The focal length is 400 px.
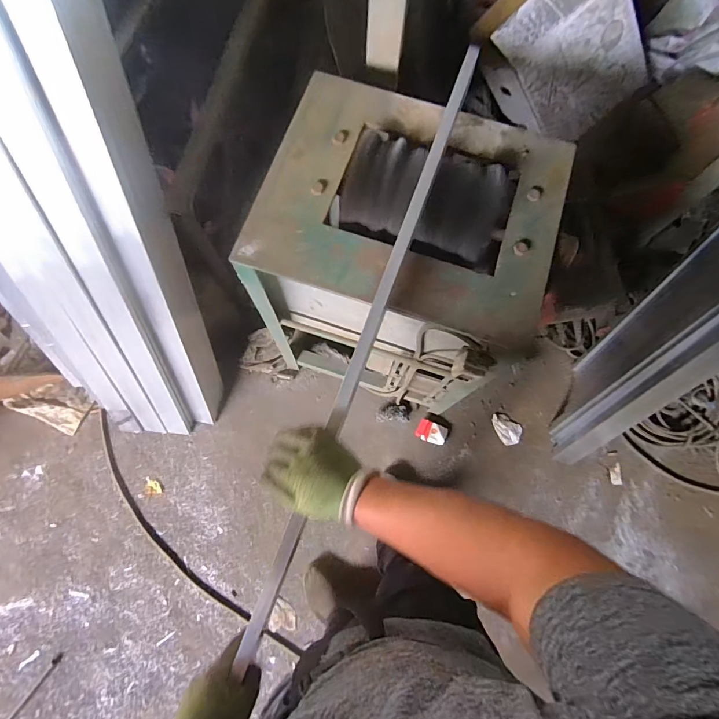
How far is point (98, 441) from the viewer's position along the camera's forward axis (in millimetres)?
1334

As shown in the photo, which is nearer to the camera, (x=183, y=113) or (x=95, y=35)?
(x=95, y=35)

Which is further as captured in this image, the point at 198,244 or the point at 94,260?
the point at 198,244

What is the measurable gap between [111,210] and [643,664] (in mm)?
960

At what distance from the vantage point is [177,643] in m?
1.207

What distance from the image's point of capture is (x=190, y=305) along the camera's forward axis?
1062 mm

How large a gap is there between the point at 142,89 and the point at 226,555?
1.381 metres

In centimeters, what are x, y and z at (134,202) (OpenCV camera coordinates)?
(-44.2, -30.9, 79.1)

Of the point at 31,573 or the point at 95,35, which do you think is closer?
the point at 95,35

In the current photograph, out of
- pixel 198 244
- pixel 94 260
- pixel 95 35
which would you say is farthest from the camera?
pixel 198 244

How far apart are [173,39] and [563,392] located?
5.585 ft

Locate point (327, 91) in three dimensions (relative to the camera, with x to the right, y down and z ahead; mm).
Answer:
(-66, -563, 846)

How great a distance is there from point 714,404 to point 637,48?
1.196 meters

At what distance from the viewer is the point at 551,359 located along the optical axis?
4.824 feet

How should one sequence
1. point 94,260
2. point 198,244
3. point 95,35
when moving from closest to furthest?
1. point 95,35
2. point 94,260
3. point 198,244

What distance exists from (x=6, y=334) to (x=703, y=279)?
2106 millimetres

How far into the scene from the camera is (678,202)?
1.287 m

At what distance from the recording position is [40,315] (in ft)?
3.120

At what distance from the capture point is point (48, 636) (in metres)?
1.197

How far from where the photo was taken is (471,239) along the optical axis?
78.3 cm

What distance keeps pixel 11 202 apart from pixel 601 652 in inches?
40.56

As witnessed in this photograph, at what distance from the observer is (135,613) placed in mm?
1221

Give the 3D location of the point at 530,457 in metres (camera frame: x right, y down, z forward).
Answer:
(0.595, 0.340, 1.403)
